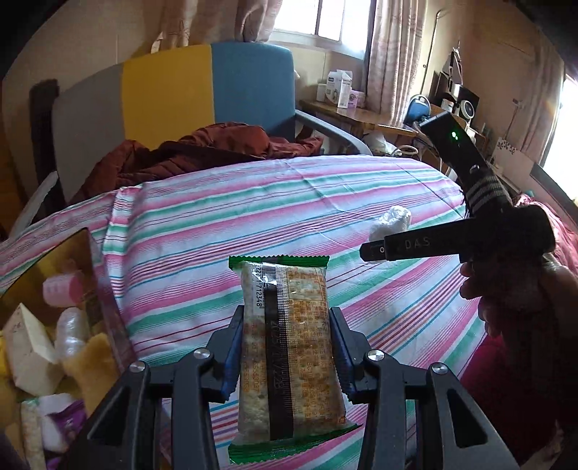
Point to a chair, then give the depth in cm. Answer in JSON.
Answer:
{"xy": [202, 86], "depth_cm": 64.8}

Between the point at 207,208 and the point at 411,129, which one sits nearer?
the point at 207,208

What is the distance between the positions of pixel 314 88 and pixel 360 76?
1.254ft

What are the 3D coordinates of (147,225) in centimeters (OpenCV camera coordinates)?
(-20.1, -4.0, 27.3)

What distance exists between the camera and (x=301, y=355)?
9.4 cm

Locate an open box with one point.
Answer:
[90, 274]

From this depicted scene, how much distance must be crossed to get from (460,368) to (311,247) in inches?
9.47

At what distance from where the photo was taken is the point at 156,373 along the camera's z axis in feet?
0.21

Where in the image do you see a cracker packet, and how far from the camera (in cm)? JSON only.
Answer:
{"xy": [285, 347], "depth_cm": 9.5}

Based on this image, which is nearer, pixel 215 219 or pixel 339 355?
pixel 339 355

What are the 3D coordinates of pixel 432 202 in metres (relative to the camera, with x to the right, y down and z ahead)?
(0.335, -0.116, 0.425)

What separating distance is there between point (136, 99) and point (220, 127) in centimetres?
48.0

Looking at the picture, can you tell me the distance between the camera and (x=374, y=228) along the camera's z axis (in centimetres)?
21.3

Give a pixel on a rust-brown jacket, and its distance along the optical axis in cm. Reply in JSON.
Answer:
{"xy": [202, 152], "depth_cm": 45.7}

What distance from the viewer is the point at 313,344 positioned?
0.10 meters

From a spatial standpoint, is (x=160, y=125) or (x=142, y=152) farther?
(x=160, y=125)

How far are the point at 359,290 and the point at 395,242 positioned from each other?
0.11 metres

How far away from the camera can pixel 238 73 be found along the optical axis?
67.8 cm

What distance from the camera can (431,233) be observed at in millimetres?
117

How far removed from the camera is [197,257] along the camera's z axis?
24.6 centimetres

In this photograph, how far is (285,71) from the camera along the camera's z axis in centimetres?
75.4
